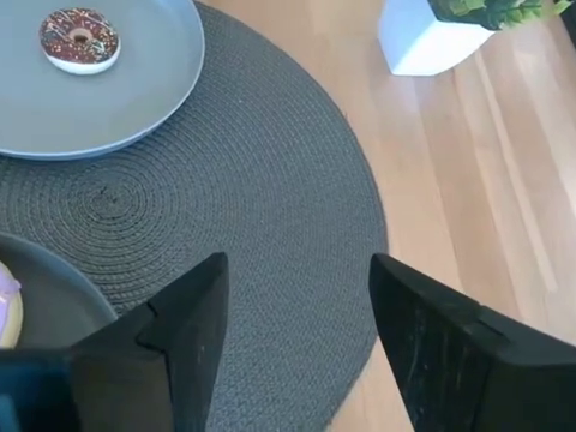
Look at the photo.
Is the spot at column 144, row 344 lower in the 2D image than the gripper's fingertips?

Yes.

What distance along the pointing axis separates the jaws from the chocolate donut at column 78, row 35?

Approx. 17.9 cm.

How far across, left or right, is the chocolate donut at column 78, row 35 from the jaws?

Maybe 12.8 cm left.

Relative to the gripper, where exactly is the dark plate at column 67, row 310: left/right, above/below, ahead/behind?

It's 11.0 cm left, 6.0 cm down and 7.5 cm forward.

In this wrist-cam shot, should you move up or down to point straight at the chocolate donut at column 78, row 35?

Looks like up.

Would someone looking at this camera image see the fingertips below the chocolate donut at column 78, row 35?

Yes.

